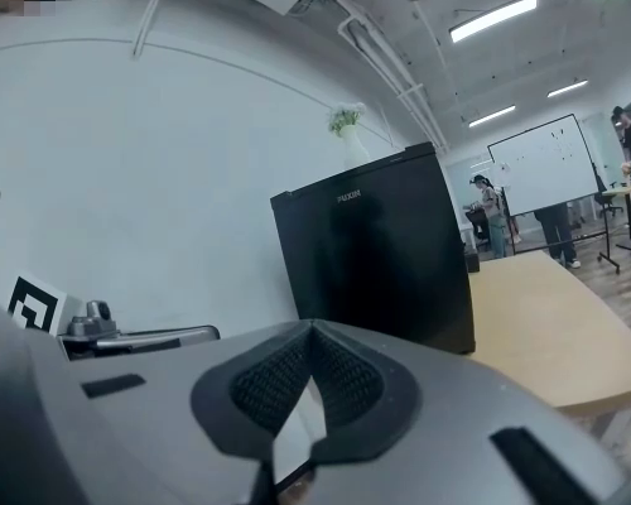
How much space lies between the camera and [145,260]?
18.27 inches

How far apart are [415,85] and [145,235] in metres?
3.17

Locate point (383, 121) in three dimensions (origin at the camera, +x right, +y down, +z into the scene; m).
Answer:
(0.972, -1.818, 2.236)

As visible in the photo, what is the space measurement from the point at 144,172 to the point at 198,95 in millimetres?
457

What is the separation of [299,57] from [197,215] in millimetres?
1734

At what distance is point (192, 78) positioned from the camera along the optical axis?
57.0 cm

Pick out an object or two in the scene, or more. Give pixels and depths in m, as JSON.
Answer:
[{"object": "fridge", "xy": [380, 254], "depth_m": 0.395}]

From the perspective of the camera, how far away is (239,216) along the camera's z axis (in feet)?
2.29

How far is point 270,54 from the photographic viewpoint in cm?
93.2

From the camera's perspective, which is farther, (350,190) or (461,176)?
(461,176)

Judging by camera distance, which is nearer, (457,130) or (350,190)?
(350,190)

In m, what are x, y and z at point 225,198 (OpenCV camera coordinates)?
(-0.345, -0.199, 0.665)

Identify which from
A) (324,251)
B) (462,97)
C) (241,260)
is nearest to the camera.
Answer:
(324,251)

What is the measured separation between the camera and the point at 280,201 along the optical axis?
0.47m

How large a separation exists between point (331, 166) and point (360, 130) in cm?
88.5

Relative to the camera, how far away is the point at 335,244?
0.43m

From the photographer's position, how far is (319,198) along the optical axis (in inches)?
16.70

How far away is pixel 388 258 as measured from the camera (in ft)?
1.28
